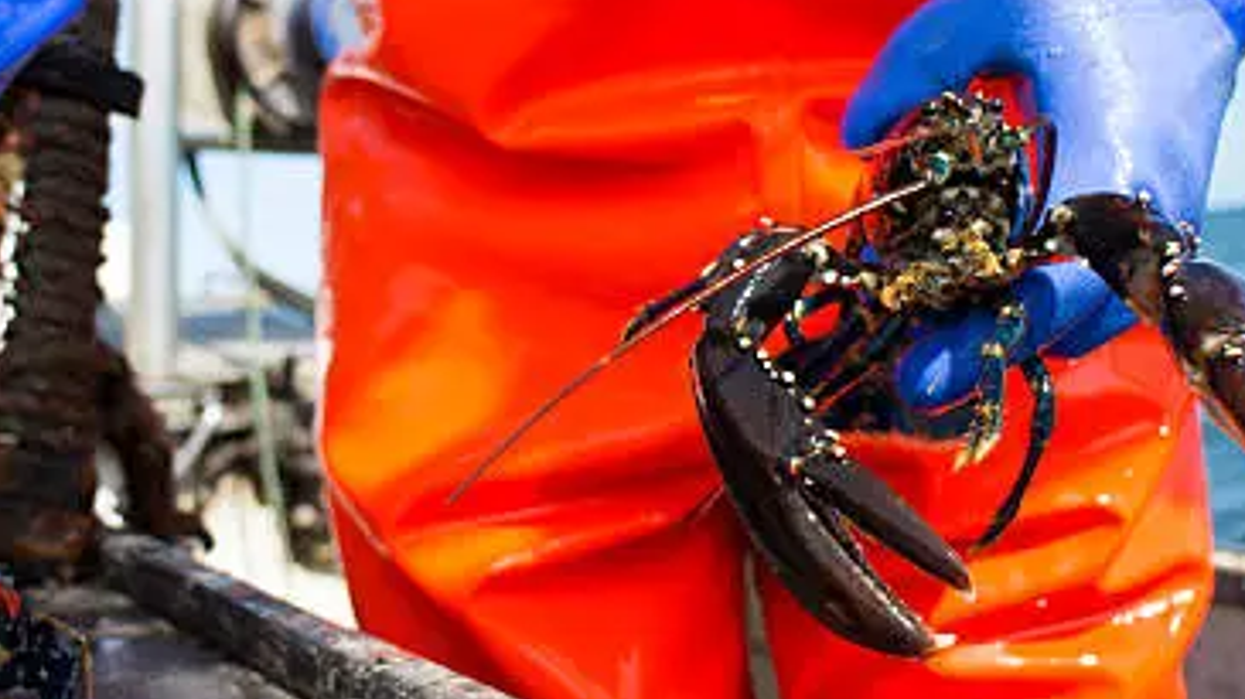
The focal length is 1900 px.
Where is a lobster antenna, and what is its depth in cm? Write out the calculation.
Location: (670, 318)
Edges: (445, 499), (929, 185)
Size in the image = √((929 - 445)² + (499 - 185)²) = 577 px
Actual size ≈ 18.4 cm
Distance = focal length × actual size / size in the image = 1900 × 18.4 / 577 = 60.6 cm
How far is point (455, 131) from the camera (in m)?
0.71
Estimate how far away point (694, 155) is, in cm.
66.3
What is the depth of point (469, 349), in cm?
69.9
